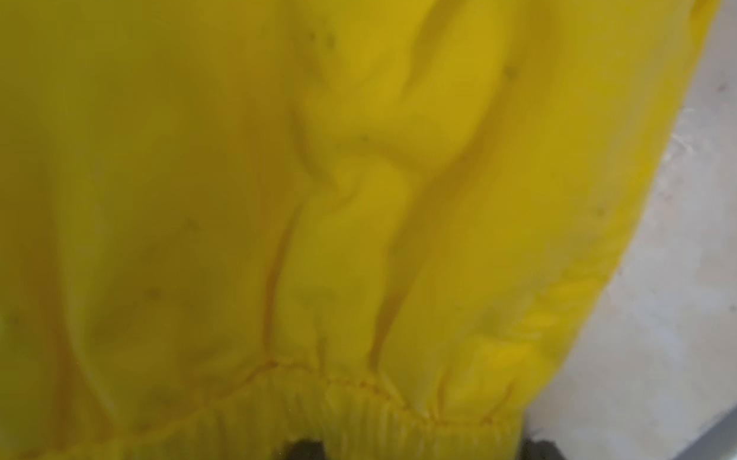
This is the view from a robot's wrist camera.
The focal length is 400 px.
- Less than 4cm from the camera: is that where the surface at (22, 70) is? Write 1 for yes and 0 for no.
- 0
